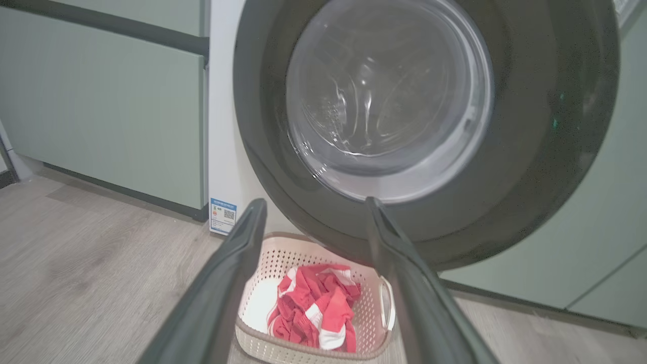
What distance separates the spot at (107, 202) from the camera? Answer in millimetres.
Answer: 727 millimetres, roughly.
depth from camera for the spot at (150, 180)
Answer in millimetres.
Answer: It's about 635 millimetres away.
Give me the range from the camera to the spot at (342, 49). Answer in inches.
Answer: Approximately 16.9 inches.
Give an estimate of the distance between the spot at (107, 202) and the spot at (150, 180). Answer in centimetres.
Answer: Straight line: 23.1 centimetres.
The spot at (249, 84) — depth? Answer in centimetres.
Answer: Looks like 42.5 centimetres.
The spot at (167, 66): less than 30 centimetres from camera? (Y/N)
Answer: N.
